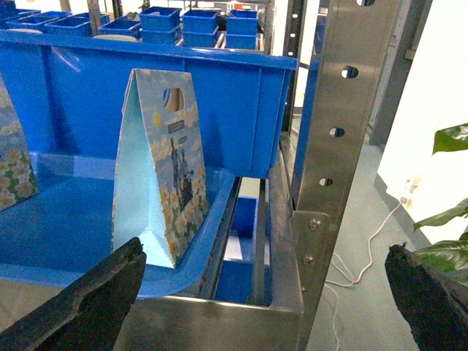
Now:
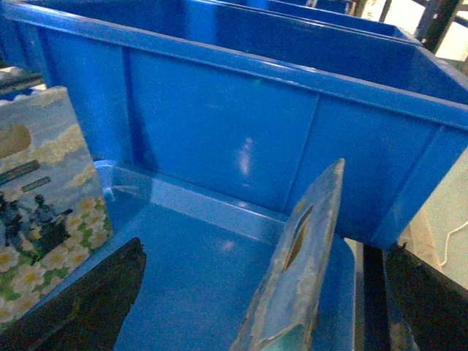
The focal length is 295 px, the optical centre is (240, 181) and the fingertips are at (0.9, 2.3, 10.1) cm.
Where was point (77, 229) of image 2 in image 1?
[5, 174]
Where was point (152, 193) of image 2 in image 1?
[73, 169]
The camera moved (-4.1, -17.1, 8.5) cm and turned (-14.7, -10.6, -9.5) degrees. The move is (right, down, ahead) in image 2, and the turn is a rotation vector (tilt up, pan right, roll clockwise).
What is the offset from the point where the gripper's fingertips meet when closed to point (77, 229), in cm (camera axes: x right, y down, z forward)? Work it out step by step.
Same point in image 1: (5, 174)
Lens distortion: small
With the camera's turn undone = (5, 174) rotated by (14.7, 10.6, 9.5) degrees = (84, 69)
Parallax in y = 69 - 229 = -160 px
Pixels from centre = 69 - 181 = -112 px
Depth = (focal length * move down - pixels from centre * move ahead) / parallax = (295 * (-17.1) - (-112) * 8.5) / (-160) = (-5044.5 - (-952)) / (-160) = -4092.5 / (-160) = 25.6 cm
Right of the camera = (x - centre x) * depth / focal length = (77 - 240) * 25.6 / 295 = -14.1 cm
Down from the camera = (y - centre y) * depth / focal length = (229 - 181) * 25.6 / 295 = 4.2 cm
From the fingertips = (right, down, depth) - fingertips = (-14.1, 4.2, 25.6) - (0.9, 2.3, 10.1) = (-15.0, 1.9, 15.5) cm
Between the fingers? no
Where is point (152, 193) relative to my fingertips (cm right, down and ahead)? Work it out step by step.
Same point in image 1: (73, 169)
Lens distortion: small
With the camera's turn undone = (73, 169) rotated by (14.7, 10.6, 9.5) degrees = (142, 72)
Parallax in y = 72 - 193 = -121 px
Pixels from centre = 72 - 181 = -109 px
Depth = (focal length * move down - pixels from centre * move ahead) / parallax = (295 * (-17.1) - (-109) * 8.5) / (-121) = (-5044.5 - (-926.5)) / (-121) = -4118 / (-121) = 34.0 cm
Right of the camera = (x - centre x) * depth / focal length = (152 - 240) * 34.0 / 295 = -10.1 cm
Down from the camera = (y - centre y) * depth / focal length = (193 - 181) * 34.0 / 295 = 1.4 cm
From the fingertips = (right, down, depth) - fingertips = (-10.1, 1.4, 34.0) - (0.9, 2.3, 10.1) = (-11.0, -0.9, 23.9) cm
Between the fingers? no
